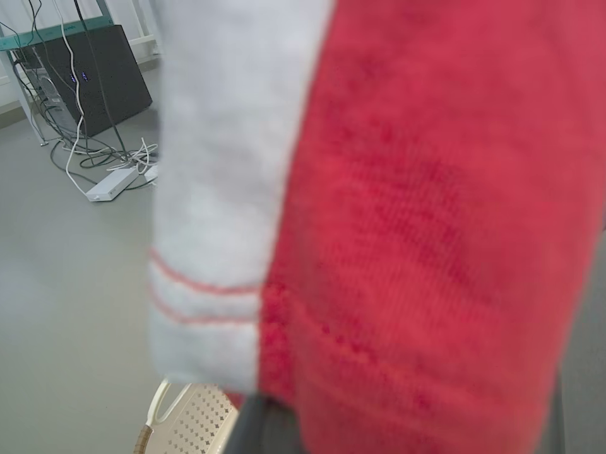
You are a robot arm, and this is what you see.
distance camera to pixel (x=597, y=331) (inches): 12
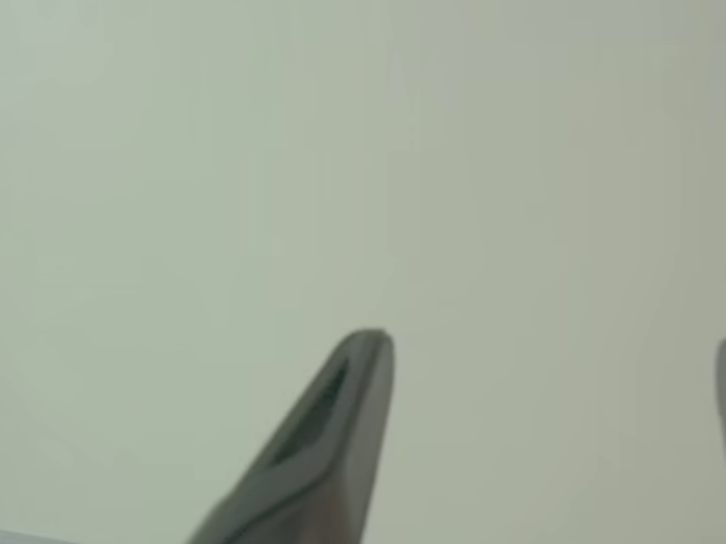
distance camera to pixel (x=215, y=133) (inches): 30
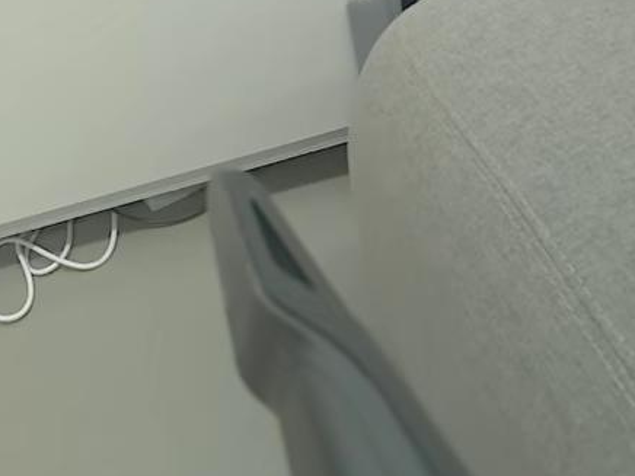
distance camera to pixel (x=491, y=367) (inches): 13
